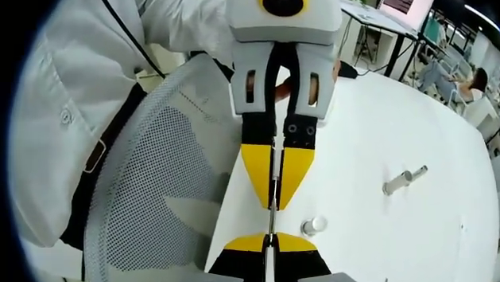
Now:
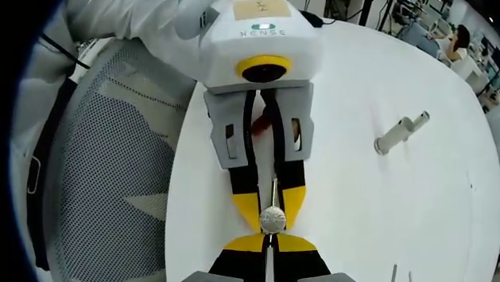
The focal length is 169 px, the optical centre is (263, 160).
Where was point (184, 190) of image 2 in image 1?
[235, 202]
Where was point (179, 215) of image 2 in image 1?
[227, 221]
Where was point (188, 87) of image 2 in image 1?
hidden
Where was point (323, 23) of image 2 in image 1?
[357, 74]
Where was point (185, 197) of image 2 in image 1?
[236, 208]
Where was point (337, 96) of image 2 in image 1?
[359, 147]
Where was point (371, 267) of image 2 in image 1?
[367, 278]
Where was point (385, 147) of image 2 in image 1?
[391, 190]
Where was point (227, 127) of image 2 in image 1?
moved
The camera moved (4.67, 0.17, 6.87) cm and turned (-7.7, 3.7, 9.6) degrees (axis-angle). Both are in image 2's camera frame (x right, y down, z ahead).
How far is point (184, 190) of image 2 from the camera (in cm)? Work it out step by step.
Same point in image 1: (235, 202)
Lens distortion: too large to triangulate
Estimated depth ≈ 18.9 cm
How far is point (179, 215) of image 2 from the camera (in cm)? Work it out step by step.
Same point in image 1: (227, 221)
Lens distortion: too large to triangulate
Estimated depth ≈ 18.0 cm
